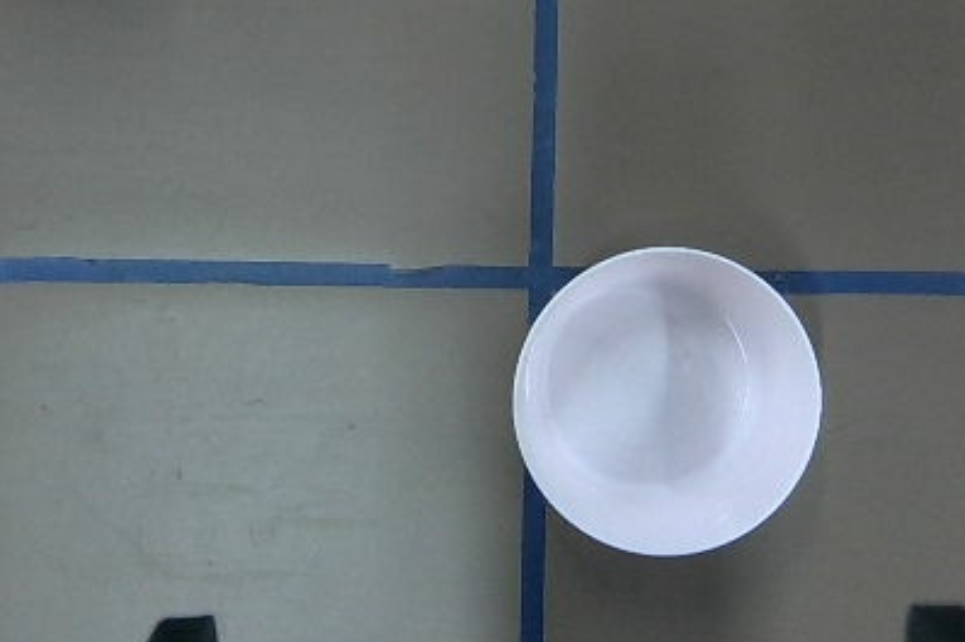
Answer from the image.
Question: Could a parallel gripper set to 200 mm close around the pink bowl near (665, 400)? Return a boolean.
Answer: true

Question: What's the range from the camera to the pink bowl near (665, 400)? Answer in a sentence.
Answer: The distance between the lens and the pink bowl near (665, 400) is 47.0 cm.

